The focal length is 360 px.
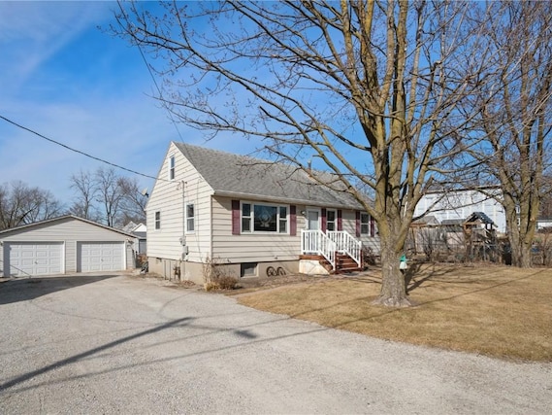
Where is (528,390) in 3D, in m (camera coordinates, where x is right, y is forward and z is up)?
(2.68, 3.82, -1.94)

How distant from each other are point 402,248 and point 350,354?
3.77m

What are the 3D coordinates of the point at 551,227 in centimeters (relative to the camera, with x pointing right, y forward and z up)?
(3136, 4087, -232)

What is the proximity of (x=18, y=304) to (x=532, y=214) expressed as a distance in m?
20.1

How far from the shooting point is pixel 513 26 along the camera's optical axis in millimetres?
9085

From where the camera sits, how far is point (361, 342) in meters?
5.58

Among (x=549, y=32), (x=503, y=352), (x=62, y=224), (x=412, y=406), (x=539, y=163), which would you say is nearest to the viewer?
(x=412, y=406)

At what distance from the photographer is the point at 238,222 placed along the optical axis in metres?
13.6

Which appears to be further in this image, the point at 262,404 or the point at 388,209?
the point at 388,209

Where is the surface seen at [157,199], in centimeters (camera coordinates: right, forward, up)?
(-591, 1766, 39)

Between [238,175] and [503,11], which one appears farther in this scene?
[238,175]

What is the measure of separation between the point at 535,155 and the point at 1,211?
59595 mm

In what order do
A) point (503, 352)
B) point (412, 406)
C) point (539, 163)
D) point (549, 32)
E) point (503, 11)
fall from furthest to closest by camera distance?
point (539, 163)
point (549, 32)
point (503, 11)
point (503, 352)
point (412, 406)

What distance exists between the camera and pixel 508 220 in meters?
17.0

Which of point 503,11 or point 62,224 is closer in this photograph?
point 503,11

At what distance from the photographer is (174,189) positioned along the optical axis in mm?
15748

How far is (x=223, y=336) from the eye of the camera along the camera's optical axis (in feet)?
19.5

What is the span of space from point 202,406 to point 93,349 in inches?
108

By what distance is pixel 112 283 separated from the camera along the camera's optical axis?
14.4 m

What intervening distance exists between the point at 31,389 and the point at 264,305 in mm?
5239

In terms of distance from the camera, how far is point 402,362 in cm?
469

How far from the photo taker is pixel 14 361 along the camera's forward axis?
4.88 m

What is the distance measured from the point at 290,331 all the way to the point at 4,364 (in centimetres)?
419
